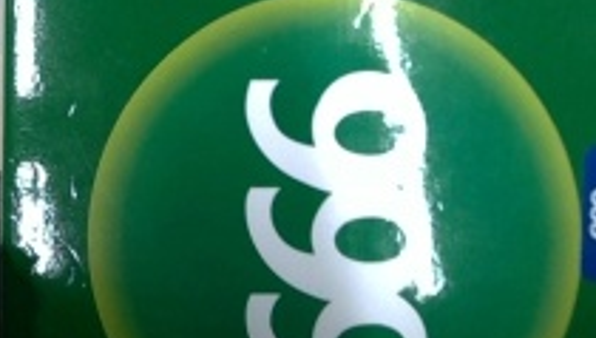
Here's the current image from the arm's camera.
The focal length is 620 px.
Compute the depth of the glossy green box at (336,180) in camera coordinates. Answer in inches.
2.8
Estimate the distance from the camera to the spot at (390,211). Answer in inches.
2.8
What's the camera's distance to the spot at (251,126) in inches?
2.7
What's the distance to the spot at (574,203) from the camera position in inches?
2.9
What's the range from the camera to the spot at (231,234) in inches?
2.8
Estimate the distance from the camera to the spot at (200,134). Answer in inches.
2.7
What is the true 3D distance from the glossy green box at (336,180) to the spot at (231,234) in inches?
0.5
What's the as-the-crow-flies distance from the spot at (225,9) to the spot at (574,203) in inches?
1.8
